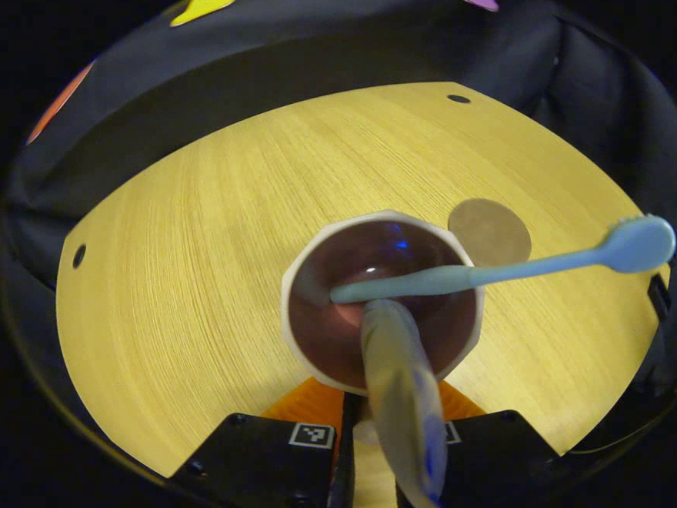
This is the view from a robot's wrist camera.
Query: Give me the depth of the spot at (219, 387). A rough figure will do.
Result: 18 centimetres.
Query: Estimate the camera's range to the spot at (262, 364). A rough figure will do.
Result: 19 centimetres.
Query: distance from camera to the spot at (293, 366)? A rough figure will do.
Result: 18 centimetres.
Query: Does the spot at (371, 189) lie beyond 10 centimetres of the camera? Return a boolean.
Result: True
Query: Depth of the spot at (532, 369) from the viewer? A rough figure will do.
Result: 14 centimetres.
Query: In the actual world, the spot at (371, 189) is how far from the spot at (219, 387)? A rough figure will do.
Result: 28 centimetres.
